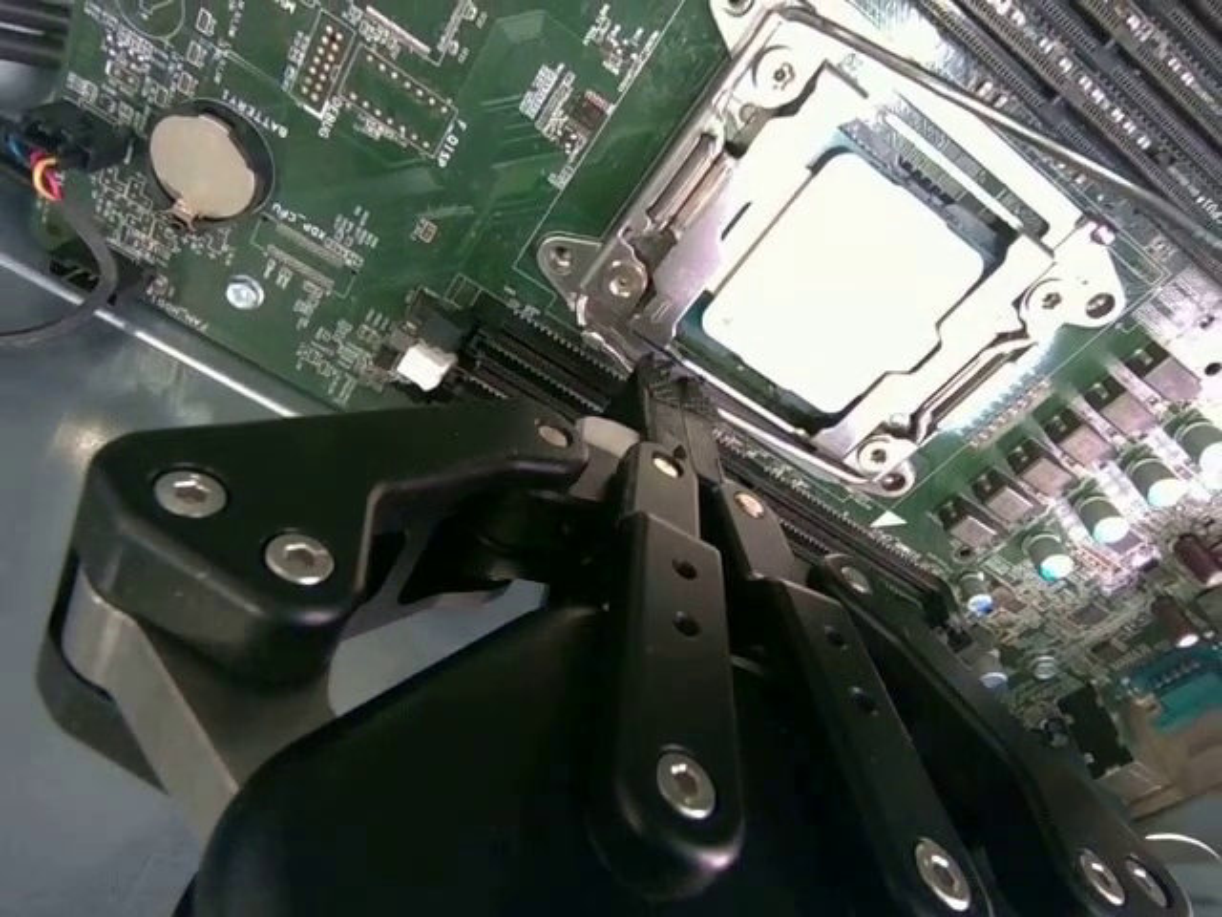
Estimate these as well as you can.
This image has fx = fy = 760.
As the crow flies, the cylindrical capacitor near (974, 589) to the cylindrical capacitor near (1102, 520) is 3 centimeters.
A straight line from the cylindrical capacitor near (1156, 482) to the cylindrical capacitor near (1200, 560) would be 3 centimeters long.
